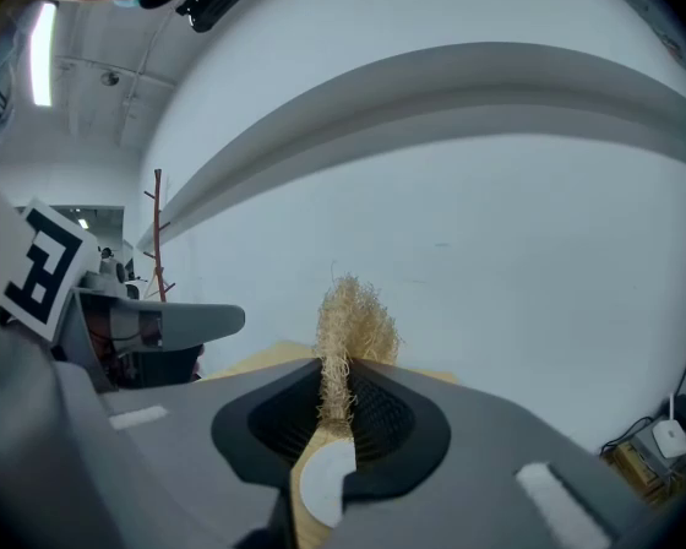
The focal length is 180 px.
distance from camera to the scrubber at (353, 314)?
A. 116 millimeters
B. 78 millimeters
A
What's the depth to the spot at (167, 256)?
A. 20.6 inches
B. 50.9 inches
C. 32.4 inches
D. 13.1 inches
B
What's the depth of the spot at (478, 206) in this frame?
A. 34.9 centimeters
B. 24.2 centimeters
A
